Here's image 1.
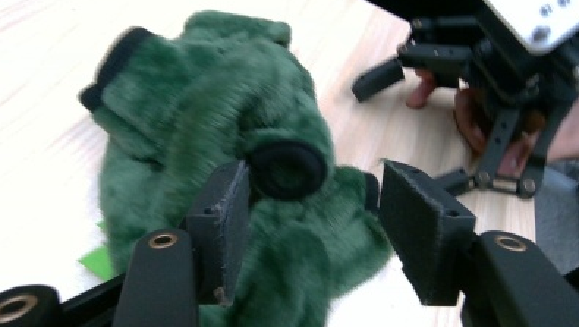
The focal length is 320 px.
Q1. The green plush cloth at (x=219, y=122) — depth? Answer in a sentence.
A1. Along the camera's viewing axis, the green plush cloth at (x=219, y=122) is 13.4 cm out.

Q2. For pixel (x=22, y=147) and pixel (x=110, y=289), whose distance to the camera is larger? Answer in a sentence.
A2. Depth comparison of pixel (x=22, y=147) and pixel (x=110, y=289): the farther is pixel (x=22, y=147).

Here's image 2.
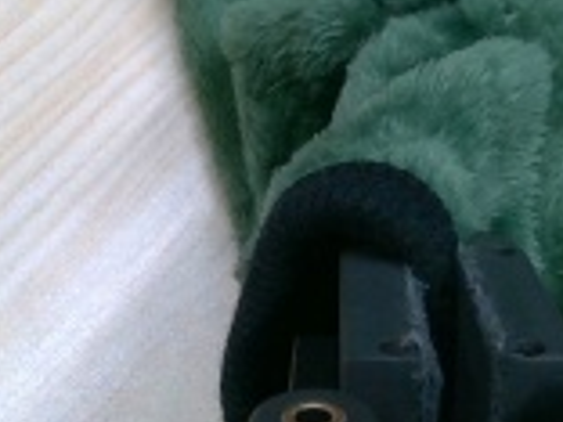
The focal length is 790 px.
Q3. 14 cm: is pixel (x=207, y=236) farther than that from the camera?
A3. Yes.

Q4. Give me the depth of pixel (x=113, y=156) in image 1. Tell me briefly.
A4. The depth of pixel (x=113, y=156) in image 1 is 15.5 cm.

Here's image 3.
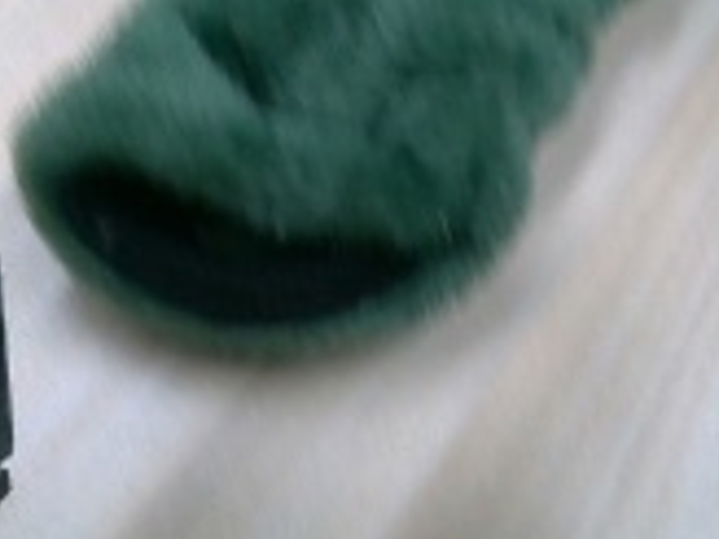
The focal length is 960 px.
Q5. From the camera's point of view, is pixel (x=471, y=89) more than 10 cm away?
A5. Yes.

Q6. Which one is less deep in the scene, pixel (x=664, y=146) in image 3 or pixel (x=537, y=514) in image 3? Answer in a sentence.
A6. Weighing pixel (x=664, y=146) in image 3 against pixel (x=537, y=514) in image 3 for camera distance, the nearer is pixel (x=537, y=514) in image 3.

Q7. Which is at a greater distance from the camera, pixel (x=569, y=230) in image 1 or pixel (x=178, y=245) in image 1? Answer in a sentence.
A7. Looking at pixel (x=569, y=230) in image 1 and pixel (x=178, y=245) in image 1, the one further back is pixel (x=569, y=230) in image 1.

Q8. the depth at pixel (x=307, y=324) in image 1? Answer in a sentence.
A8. The distance between the lens and pixel (x=307, y=324) in image 1 is 12.3 cm.

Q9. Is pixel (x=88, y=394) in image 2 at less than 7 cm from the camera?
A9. No.

